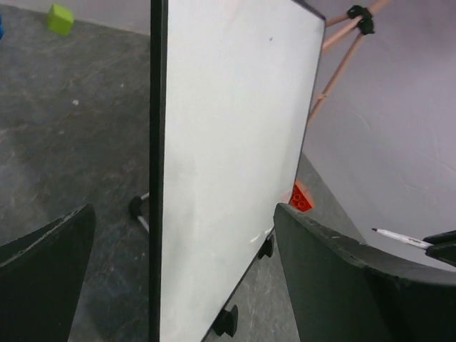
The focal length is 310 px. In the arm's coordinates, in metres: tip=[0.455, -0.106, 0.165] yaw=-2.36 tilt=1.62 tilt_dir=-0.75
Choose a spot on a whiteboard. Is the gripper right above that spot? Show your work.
Whiteboard: pixel (243, 43)
Where the gripper would land: (161, 228)
Error right in the picture ~ 0.009 m
Error up in the picture ~ 0.108 m
Picture right, in the arm's axes = (cos(yaw), sin(yaw)) = (cos(-2.36), sin(-2.36)) = (-0.710, -0.704)
Picture up, in the arm's axes = (-sin(yaw), cos(yaw)) = (0.704, -0.710)
Move = error right * picture right + error up * picture up = 0.009 * (-0.710, -0.704) + 0.108 * (0.704, -0.710) = (0.070, -0.083) m
Goal = tip + move = (0.455, -0.106) + (0.070, -0.083) = (0.525, -0.189) m
Length of the move = sqrt(0.070**2 + (-0.083)**2) = 0.109 m
Lined up (within 0.02 m)? 0.109 >= 0.02, so no
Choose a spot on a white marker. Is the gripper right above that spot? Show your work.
White marker: pixel (405, 239)
Where the gripper would land: (161, 228)
Error right in the picture ~ 0.348 m
Error up in the picture ~ 0.112 m (as if seen from straight overhead; perspective puts the point's pixel below the landing spot)
Picture right, in the arm's axes = (cos(yaw), sin(yaw)) = (cos(-2.36), sin(-2.36)) = (-0.710, -0.704)
Picture up, in the arm's axes = (-sin(yaw), cos(yaw)) = (0.704, -0.710)
Move = error right * picture right + error up * picture up = 0.348 * (-0.710, -0.704) + 0.112 * (0.704, -0.710) = (-0.168, -0.325) m
Goal = tip + move = (0.455, -0.106) + (-0.168, -0.325) = (0.287, -0.431) m
Length of the move = sqrt((-0.168)**2 + (-0.325)**2) = 0.366 m
Lined up (within 0.02 m)? 0.366 >= 0.02, so no
